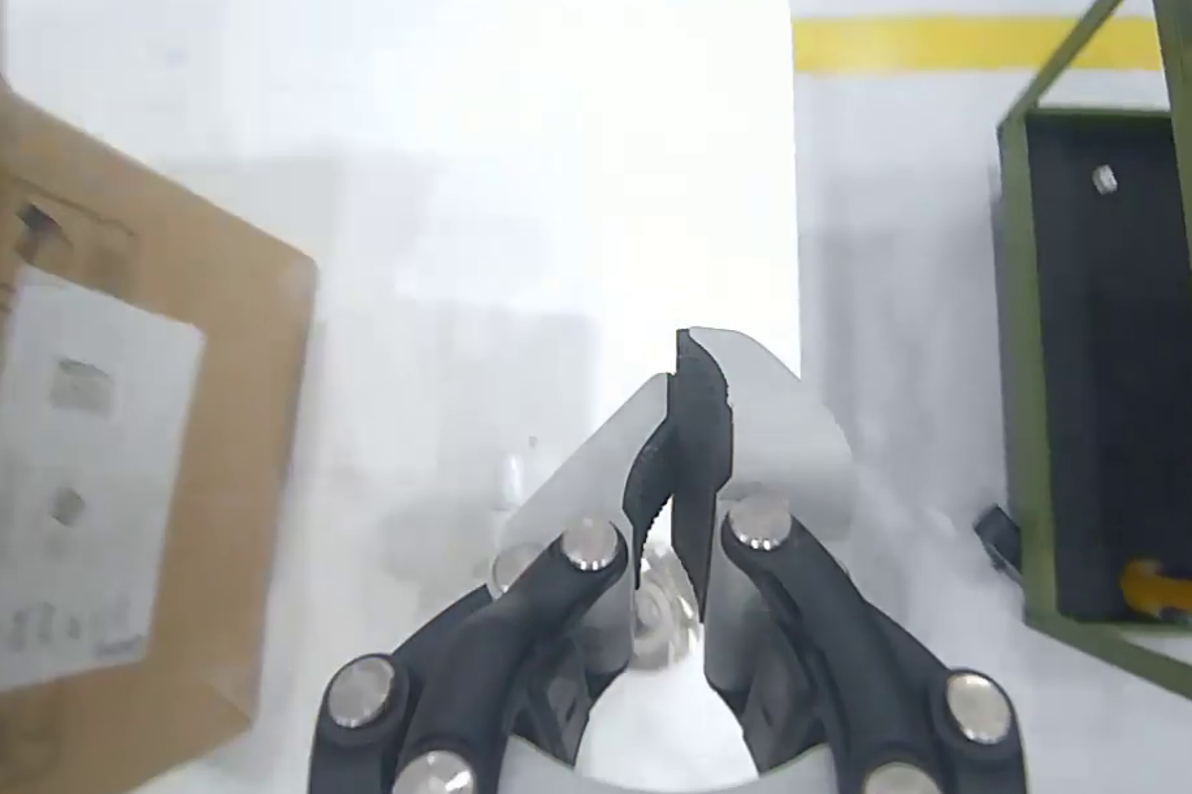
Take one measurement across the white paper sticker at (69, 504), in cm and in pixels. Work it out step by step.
Physical size ≈ 12.7 cm
Opposite edges: (37, 683), (108, 297)
Size in the image = √((108 − 37)² + (683 − 297)²) = 392 px
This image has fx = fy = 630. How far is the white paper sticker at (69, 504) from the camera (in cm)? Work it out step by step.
Depth = focal length × physical size ÷ size in the image = 630 × 12.7 ÷ 392 = 20.4 cm
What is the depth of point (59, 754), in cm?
19.2
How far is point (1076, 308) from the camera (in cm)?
76.7
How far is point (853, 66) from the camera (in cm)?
96.2
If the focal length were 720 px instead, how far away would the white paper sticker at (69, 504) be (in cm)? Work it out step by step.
Depth = focal length × physical size ÷ size in the image = 720 × 12.7 ÷ 392 = 23.3 cm
